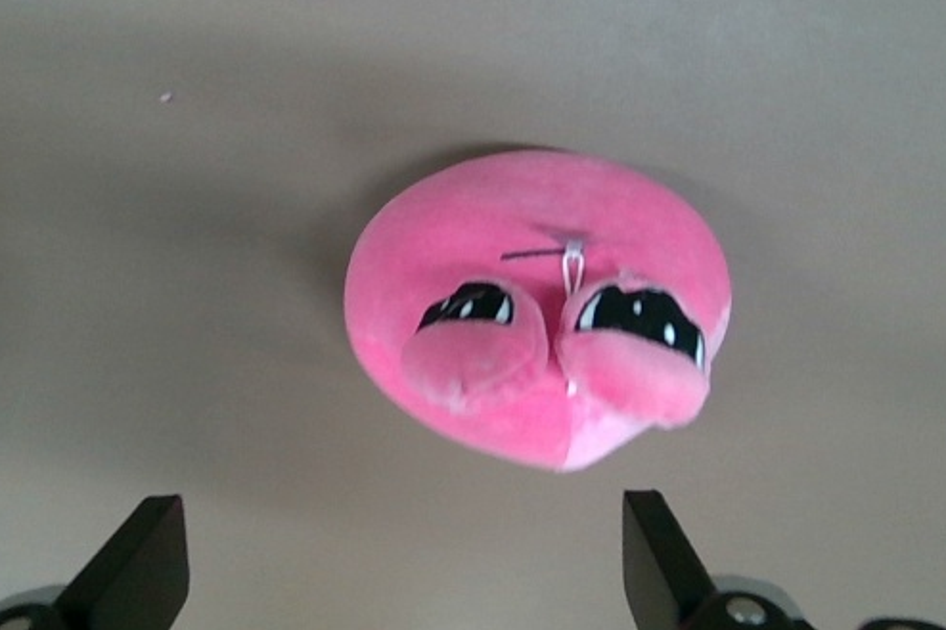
What's the left-right separation from the fingertips to the toy? Round it.
=> Approximately 4 centimeters right.
Depth to the toy, please. Round it.
=> It's about 29 centimeters away.
camera image wise should i go up or down to be aiming at the toy
=> Up, in the image.
